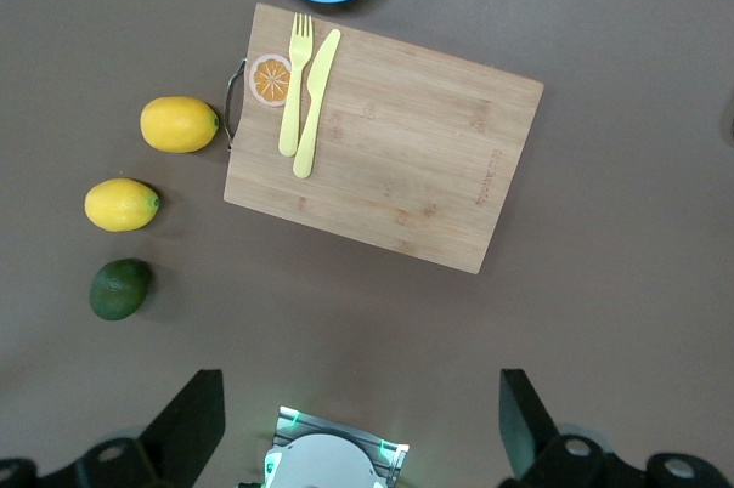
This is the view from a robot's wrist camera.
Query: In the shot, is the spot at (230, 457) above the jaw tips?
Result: No
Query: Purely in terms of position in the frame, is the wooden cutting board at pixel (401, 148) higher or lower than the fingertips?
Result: Higher
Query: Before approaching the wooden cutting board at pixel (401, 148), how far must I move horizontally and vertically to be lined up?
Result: Right 2.0 cm; up 9.0 cm
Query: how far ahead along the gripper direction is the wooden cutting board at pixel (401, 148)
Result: Approx. 39.0 cm
